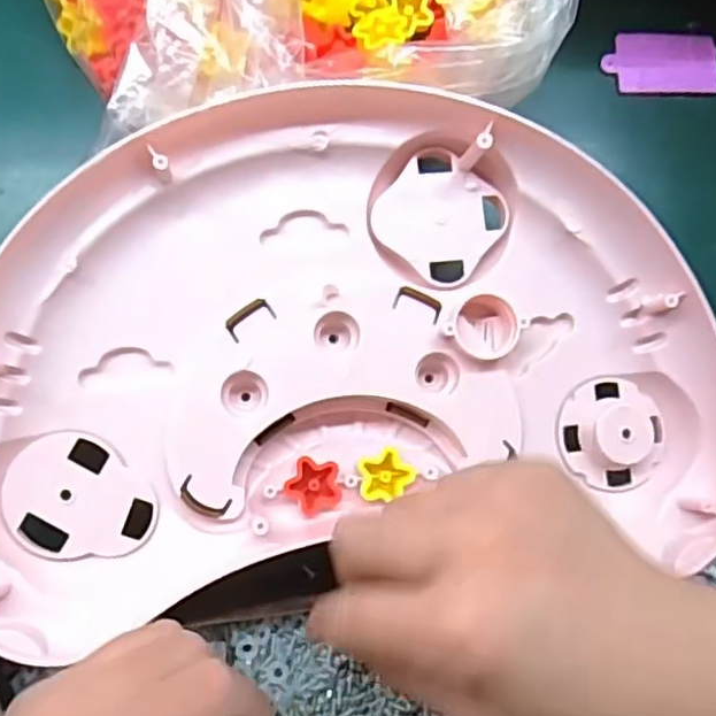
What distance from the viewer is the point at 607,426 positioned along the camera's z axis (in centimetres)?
33.8

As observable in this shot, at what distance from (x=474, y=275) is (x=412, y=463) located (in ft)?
0.311

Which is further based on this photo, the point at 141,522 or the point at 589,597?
the point at 141,522

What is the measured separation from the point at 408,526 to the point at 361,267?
0.140 m

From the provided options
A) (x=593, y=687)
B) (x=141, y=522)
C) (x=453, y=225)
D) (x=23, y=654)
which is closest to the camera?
(x=593, y=687)

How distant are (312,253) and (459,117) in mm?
90

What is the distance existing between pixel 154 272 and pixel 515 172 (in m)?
0.174

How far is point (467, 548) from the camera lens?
23.0 centimetres

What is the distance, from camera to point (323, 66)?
0.322 m

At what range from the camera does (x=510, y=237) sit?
0.353 metres

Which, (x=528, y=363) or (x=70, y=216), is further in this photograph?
(x=528, y=363)

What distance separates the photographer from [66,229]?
11.93 inches

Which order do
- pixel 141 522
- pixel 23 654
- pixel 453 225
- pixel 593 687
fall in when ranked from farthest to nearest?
1. pixel 453 225
2. pixel 141 522
3. pixel 23 654
4. pixel 593 687

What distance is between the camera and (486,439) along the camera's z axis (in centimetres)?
34.0

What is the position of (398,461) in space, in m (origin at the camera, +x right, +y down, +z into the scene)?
(0.019, 0.049, 0.344)

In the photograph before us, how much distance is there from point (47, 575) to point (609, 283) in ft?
0.943

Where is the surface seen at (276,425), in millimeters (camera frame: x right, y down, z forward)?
(-39, 32, 345)

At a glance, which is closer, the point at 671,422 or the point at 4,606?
the point at 4,606

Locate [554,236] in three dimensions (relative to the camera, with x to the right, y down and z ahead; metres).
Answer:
(0.094, -0.059, 0.353)

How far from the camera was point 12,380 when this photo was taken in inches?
12.05

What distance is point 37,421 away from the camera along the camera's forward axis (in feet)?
1.022

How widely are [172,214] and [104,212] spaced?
0.101ft

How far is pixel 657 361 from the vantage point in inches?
13.75
